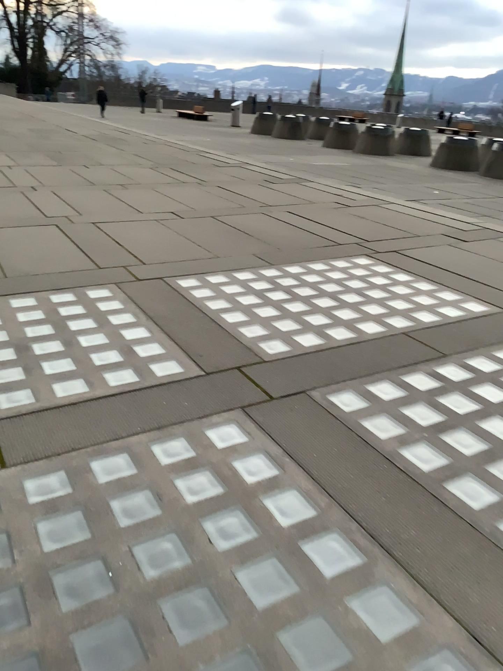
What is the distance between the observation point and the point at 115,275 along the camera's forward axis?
15.3 feet

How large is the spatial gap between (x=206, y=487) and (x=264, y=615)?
0.64 meters

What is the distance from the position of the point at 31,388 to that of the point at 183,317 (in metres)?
1.29

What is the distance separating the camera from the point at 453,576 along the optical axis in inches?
75.1

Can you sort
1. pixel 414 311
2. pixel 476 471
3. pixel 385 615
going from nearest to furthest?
pixel 385 615 → pixel 476 471 → pixel 414 311

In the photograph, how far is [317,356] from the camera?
11.4ft

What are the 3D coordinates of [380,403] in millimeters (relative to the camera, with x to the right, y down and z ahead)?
(691, 403, 2986)

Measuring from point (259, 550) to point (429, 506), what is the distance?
2.43 ft

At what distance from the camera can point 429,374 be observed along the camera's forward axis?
132 inches

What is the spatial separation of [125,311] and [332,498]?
2.23 meters

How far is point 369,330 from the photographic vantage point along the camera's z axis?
153 inches

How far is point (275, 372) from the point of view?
3236 millimetres

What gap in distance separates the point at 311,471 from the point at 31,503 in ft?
3.71

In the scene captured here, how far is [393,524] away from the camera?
83.7 inches

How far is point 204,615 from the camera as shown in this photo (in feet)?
5.63

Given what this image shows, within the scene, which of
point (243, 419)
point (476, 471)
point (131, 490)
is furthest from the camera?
point (243, 419)

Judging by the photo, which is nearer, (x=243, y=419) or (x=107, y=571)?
(x=107, y=571)

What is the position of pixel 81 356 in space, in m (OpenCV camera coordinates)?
(-0.99, 0.17, 3.28)

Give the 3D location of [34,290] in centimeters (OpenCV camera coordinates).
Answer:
(-163, -28, 420)

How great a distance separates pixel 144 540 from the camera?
1986 mm

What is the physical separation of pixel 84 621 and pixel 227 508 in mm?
669
